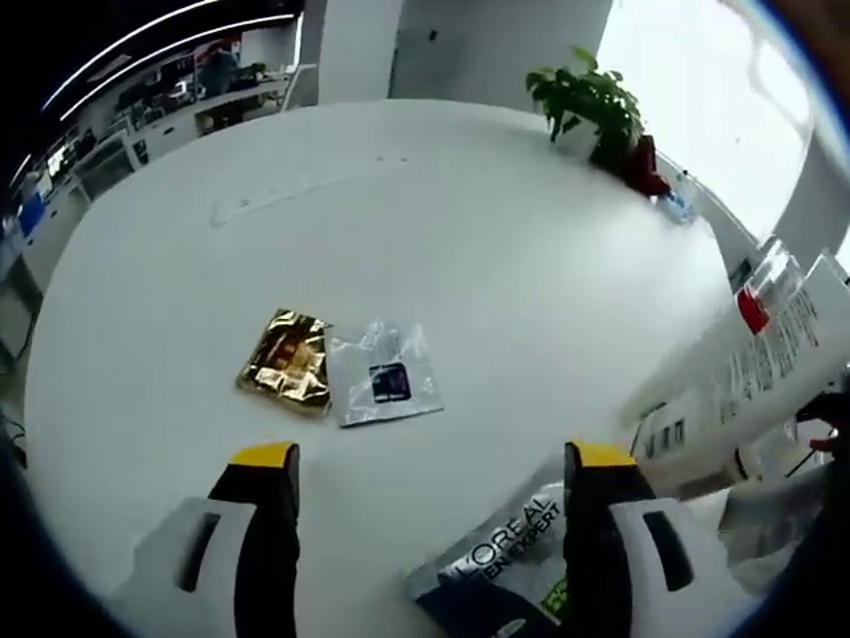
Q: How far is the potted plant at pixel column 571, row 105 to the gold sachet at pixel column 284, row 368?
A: 85.4 centimeters
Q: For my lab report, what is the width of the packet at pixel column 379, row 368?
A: 6.2 centimeters
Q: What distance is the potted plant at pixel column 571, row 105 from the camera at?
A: 52.5 centimeters
